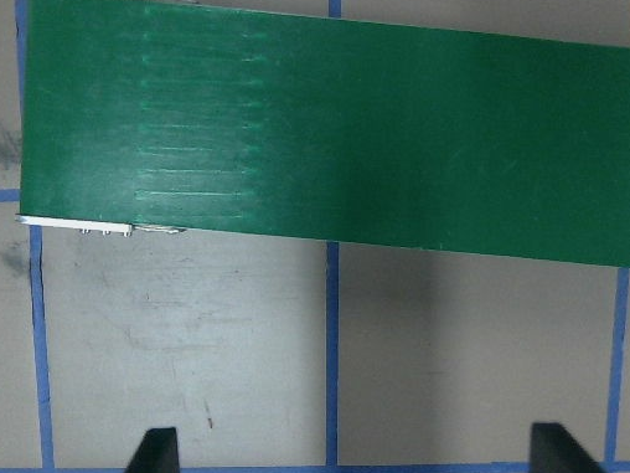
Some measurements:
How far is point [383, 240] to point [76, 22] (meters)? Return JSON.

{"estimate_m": 0.253}

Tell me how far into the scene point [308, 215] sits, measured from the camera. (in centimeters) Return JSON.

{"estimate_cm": 39.8}

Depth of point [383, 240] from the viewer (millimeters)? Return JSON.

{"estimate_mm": 402}

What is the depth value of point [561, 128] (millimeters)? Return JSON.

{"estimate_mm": 403}

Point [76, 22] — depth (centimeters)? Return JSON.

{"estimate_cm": 37.6}

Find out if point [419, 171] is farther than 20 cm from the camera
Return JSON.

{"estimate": true}

